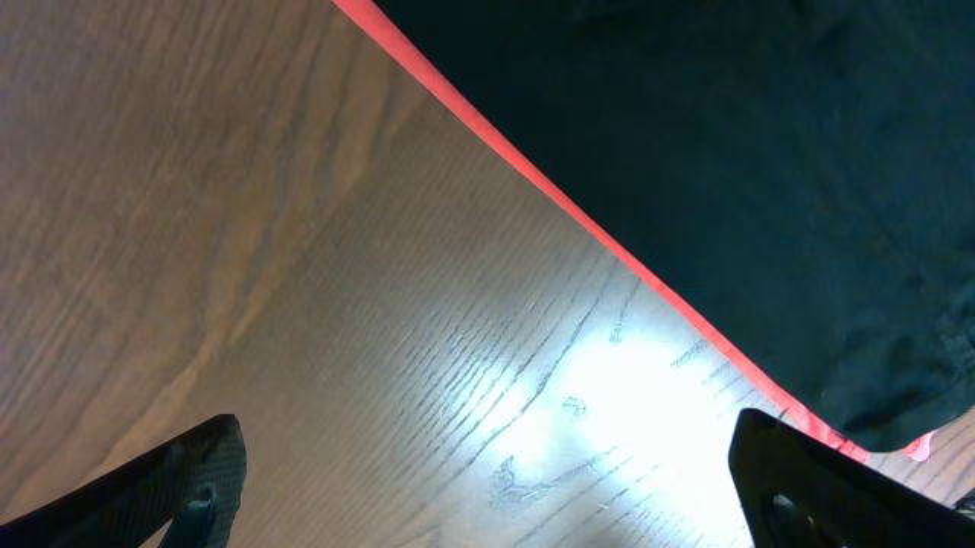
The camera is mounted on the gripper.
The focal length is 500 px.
how much to move the arm left or right and up or down so it lines up with the dark garment @ (x=750, y=128)
Report lengths in centimeters. 14.1cm right; 3.2cm up.
Depth estimate for the dark garment @ (x=750, y=128), please. Report lengths in centimeters. 26.1cm.
